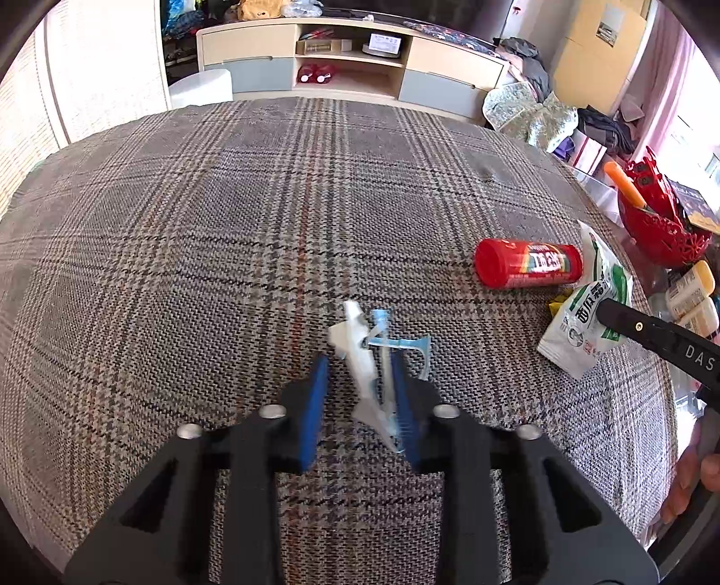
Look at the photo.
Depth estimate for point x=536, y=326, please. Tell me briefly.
The z-distance from the camera to point x=536, y=326 is 157mm.
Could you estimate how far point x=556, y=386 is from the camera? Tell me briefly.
The estimated depth of point x=556, y=386 from the camera is 136mm.
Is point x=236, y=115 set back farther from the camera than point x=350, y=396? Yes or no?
Yes.
